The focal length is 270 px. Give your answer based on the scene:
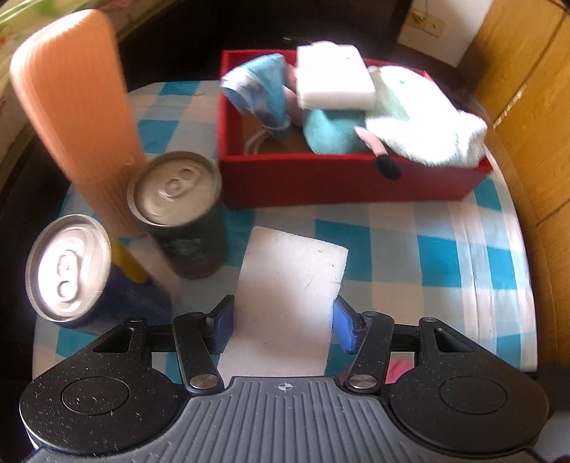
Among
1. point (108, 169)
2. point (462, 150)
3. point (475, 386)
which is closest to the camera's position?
point (475, 386)

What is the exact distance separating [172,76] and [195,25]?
18.5 cm

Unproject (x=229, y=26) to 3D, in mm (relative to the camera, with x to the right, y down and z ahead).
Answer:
(-152, -567, 570)

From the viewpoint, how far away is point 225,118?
20.3 centimetres

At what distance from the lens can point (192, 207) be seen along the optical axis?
13.4 cm

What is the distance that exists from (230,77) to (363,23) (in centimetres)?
59.2

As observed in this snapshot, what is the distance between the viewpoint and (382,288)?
222 mm

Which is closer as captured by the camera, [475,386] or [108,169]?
[475,386]

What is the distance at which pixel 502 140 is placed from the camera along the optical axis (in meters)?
0.63

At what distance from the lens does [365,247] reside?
0.24m

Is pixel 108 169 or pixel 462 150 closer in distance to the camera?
pixel 108 169

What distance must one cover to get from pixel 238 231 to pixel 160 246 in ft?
0.29

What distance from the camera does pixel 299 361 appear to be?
4.92 inches

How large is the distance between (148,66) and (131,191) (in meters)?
0.42

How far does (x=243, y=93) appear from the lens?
0.20m

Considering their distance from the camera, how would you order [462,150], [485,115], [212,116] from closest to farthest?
[462,150]
[212,116]
[485,115]

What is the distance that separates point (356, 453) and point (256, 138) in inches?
9.72

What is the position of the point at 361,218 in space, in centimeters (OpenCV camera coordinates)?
(7.3, -1.2, 25.1)

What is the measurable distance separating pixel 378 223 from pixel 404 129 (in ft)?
0.32

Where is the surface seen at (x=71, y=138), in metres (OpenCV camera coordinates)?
(-0.108, -0.049, 0.098)

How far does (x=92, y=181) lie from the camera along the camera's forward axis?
12.8 centimetres

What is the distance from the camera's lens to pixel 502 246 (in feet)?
0.85

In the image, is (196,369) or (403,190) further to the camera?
(403,190)
